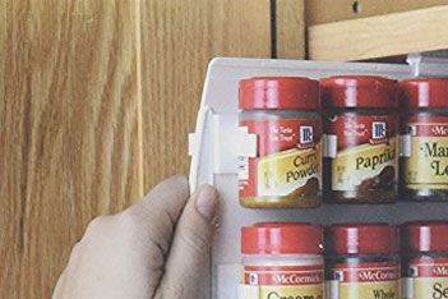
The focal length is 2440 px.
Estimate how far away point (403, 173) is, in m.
1.453
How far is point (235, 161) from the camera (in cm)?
142.7
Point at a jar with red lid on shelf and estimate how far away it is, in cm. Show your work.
Pixel: (281, 143)
Endpoints: (280, 77), (282, 207)
Apparent span = √((282 - 280)² + (207 - 77)²) = 130 px
Physical span ≈ 7.5 cm
Depth = focal length · physical span / apparent span = 2440 · 7.5 / 130 = 140.8 cm
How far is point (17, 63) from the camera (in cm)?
138.3
